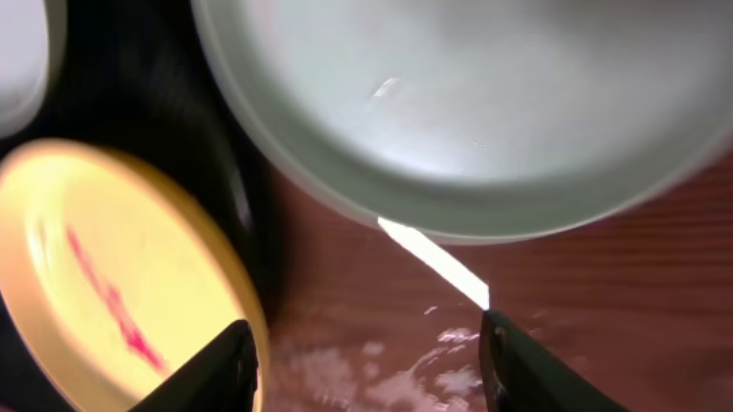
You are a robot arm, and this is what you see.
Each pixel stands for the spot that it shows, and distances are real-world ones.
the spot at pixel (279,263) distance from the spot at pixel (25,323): 18 centimeters
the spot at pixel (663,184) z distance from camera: 16 centimeters
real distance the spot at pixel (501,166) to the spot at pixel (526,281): 6 centimeters
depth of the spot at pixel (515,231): 18 centimeters
